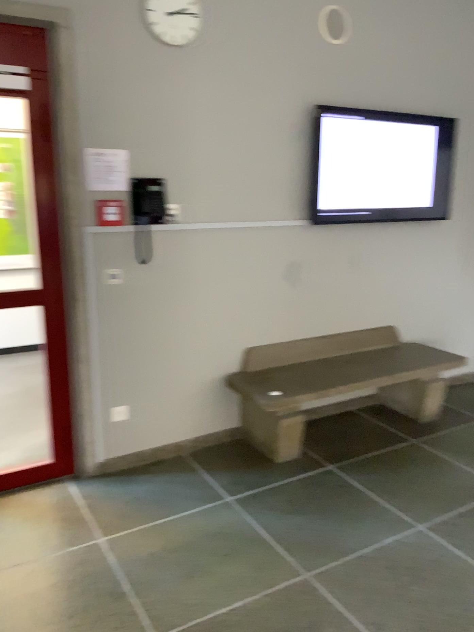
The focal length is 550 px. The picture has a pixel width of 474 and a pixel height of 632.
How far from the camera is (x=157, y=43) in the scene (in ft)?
9.48

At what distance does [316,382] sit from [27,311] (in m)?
1.75

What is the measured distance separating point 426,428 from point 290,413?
1.12m

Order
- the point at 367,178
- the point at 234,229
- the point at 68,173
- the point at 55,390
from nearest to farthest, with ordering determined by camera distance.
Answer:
1. the point at 68,173
2. the point at 55,390
3. the point at 234,229
4. the point at 367,178

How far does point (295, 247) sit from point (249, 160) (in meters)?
0.66

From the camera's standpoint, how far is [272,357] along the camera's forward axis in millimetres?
3651

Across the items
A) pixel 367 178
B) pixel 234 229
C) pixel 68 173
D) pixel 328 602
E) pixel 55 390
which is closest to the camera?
pixel 328 602

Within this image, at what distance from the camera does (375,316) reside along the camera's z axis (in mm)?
4130

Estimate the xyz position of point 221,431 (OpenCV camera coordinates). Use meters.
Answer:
(-0.10, 0.75, 3.58)

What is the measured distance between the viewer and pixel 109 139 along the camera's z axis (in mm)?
2879

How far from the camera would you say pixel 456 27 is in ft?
12.9

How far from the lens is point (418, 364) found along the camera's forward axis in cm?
379

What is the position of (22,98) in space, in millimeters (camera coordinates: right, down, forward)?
(-1050, -1062, 2664)

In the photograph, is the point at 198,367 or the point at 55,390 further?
the point at 198,367

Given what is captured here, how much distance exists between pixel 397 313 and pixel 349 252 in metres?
0.72

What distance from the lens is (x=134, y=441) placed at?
331 centimetres

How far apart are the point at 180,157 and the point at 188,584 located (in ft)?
7.18

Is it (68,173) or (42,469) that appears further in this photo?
(42,469)

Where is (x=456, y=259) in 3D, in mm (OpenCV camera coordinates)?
(1706, -435, 4232)

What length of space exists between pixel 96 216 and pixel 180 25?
3.62 ft

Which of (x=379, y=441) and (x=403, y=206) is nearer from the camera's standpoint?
(x=379, y=441)

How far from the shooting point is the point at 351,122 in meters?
3.55

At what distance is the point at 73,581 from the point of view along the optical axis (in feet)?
7.54
